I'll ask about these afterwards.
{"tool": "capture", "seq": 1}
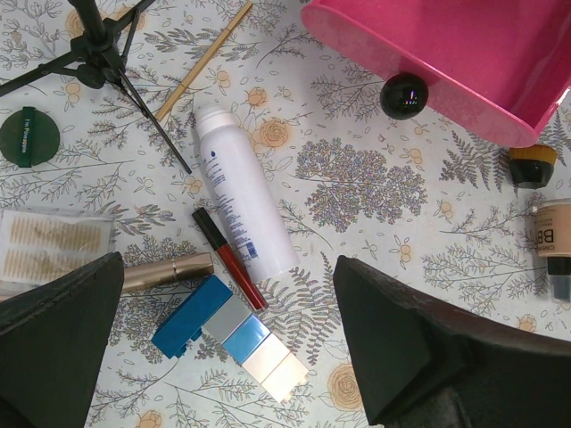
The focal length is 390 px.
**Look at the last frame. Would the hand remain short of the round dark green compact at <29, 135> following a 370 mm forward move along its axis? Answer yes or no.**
No

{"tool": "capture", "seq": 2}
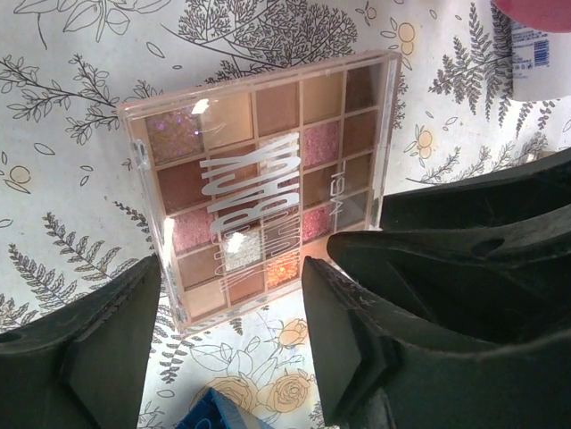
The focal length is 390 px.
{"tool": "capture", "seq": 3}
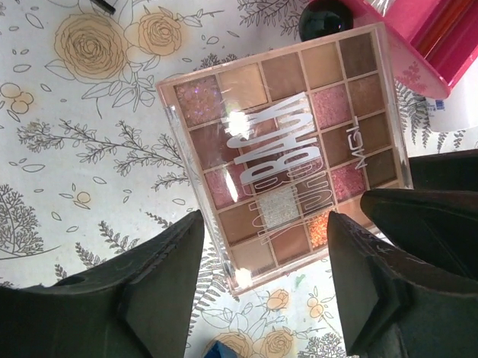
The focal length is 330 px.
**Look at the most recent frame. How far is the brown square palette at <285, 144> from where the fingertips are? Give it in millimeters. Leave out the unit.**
35

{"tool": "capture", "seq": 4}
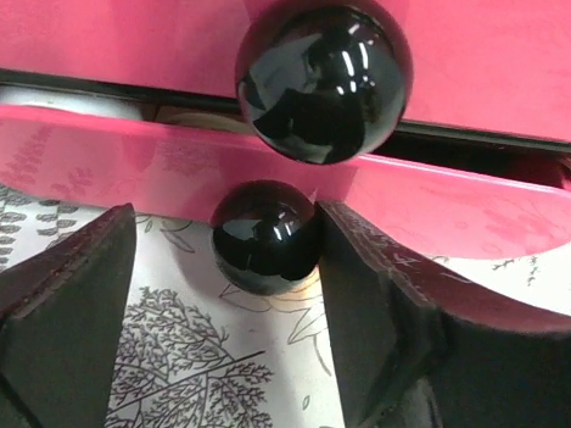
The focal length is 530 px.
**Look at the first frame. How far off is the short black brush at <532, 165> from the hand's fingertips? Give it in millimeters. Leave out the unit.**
363

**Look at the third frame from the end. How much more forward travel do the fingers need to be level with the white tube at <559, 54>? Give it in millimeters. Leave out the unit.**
115

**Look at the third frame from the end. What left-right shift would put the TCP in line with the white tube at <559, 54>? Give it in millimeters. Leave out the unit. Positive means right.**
+171

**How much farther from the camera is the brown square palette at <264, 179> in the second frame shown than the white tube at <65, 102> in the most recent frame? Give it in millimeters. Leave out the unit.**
22

